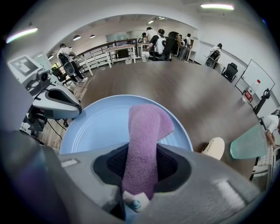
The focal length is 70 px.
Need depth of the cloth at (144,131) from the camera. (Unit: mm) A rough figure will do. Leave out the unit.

87

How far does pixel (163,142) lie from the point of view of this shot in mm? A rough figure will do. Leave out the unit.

118

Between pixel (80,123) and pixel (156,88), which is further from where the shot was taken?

pixel (156,88)

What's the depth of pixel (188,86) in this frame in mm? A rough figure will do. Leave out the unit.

219

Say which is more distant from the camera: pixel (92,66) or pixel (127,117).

pixel (92,66)

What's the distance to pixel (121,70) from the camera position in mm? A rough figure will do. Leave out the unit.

328

